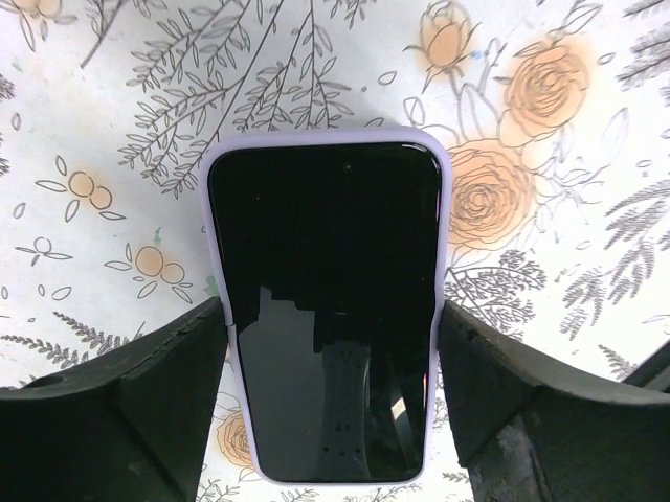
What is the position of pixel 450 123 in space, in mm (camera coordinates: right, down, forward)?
(40, -45, 141)

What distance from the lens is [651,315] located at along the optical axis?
0.167 m

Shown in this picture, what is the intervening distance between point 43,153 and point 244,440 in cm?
14.7

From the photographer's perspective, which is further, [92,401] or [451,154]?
[451,154]

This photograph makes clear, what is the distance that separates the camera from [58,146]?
0.474 ft

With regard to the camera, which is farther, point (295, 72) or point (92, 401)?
point (295, 72)

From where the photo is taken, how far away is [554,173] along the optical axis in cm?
14.7

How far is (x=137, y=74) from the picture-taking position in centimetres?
13.6

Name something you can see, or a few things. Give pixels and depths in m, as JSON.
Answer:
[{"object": "floral table", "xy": [84, 105], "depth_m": 0.139}, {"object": "phone", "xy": [325, 314], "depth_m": 0.138}]

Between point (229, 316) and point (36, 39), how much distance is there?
11.1 cm

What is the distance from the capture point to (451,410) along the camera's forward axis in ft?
0.413

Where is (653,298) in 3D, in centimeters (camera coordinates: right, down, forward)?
(12.9, 1.8, 16.4)

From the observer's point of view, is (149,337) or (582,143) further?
(582,143)

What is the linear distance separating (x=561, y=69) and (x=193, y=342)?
0.144 m

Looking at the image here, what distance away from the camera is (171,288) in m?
0.164

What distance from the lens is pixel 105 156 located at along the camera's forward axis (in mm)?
146

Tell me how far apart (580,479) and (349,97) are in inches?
4.76

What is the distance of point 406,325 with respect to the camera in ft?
0.458
